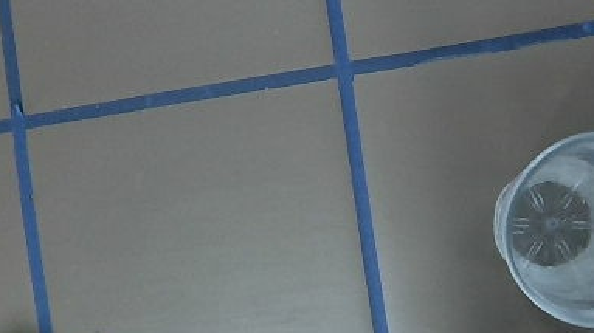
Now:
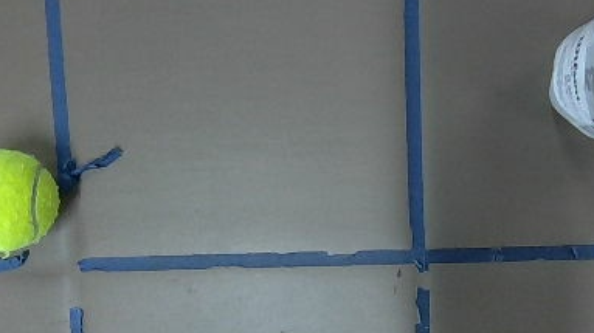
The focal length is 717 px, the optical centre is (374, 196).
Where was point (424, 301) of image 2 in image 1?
out of view
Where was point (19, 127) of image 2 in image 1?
[6, 323]
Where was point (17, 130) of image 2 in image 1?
[4, 326]
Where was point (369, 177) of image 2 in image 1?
out of view
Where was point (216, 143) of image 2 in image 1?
[187, 321]
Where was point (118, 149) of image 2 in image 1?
out of view
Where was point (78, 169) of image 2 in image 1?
out of view
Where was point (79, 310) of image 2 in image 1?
out of view
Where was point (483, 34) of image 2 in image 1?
[429, 190]
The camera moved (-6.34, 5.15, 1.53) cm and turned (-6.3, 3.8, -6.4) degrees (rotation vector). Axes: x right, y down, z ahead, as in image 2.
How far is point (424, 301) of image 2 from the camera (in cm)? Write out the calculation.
In image 1: out of view, so can't triangulate
Depth ~ 49.2 cm
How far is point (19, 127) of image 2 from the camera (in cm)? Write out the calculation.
In image 1: (6, 323)
Lens distortion: small
Corrected for the turn = (6, 323) rotated by (6.3, -3.8, 6.4) degrees = (-60, 201)
Parallax in x = -60 - 19 = -79 px
Pixels from centre = -60 - 374 = -434 px
Depth = (focal length * move right - pixels from centre * move ahead) / parallax = (717 * (-6.34) - (-434) * 1.53) / (-79) = (-4545.78 - (-664.02)) / (-79) = -3881.76 / (-79) = 49.1 cm
